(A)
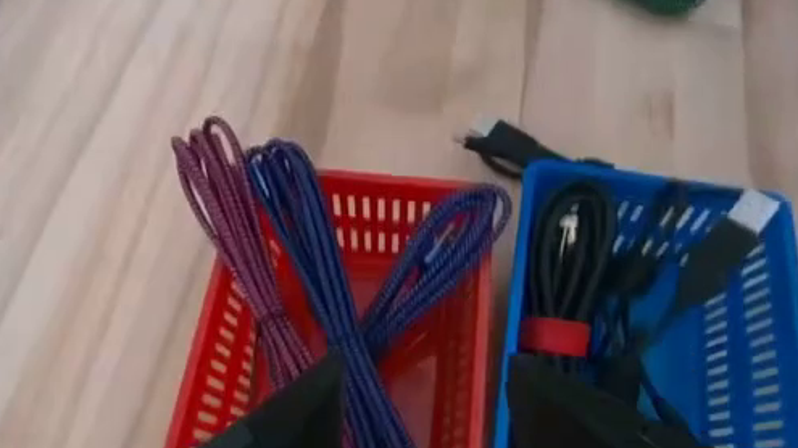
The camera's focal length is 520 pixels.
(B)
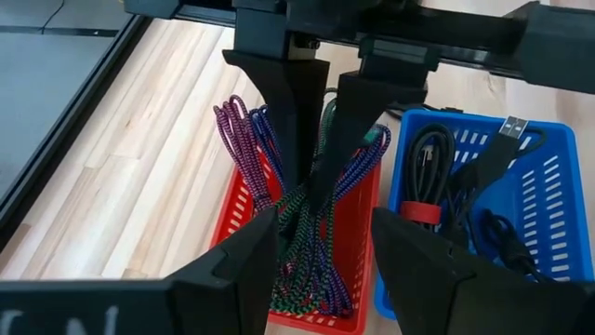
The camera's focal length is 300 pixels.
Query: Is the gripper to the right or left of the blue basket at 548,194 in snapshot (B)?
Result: Left
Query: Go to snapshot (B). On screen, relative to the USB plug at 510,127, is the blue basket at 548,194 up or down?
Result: Down
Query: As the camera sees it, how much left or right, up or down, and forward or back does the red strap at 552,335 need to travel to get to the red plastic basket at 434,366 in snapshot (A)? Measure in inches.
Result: 1.7 inches to the left, then 0.7 inches down, then 1.7 inches forward
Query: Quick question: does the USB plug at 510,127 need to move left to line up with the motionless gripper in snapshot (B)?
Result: Yes
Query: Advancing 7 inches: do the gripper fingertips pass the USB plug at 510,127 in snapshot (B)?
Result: Yes
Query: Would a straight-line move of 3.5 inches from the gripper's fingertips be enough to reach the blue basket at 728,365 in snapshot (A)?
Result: No
